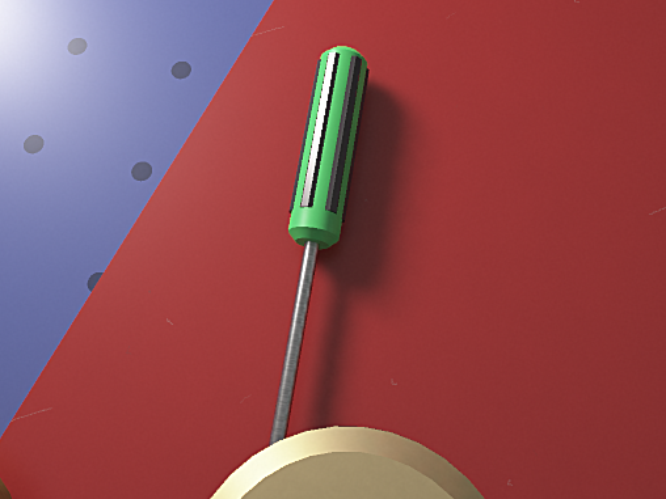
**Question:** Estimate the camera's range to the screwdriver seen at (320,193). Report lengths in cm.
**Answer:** Estimated at 25.3 centimetres.

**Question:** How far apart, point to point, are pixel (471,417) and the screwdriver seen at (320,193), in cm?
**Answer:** Roughly 8.9 centimetres.

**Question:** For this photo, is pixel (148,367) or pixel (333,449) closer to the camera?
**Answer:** Pixel (333,449) sits closer.

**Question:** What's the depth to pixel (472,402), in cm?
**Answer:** Depth: 24.9 centimetres.

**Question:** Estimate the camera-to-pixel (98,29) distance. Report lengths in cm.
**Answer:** Somewhere near 29.9 centimetres.

